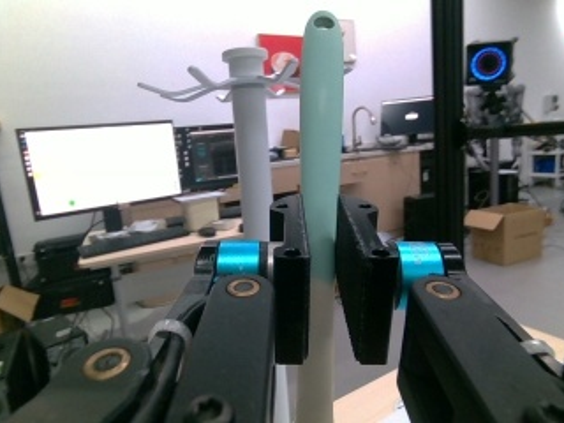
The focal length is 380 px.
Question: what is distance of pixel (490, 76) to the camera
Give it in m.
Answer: 1.25 m.

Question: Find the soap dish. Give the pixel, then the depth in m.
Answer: I can't tell, because I don't see any soap dish.

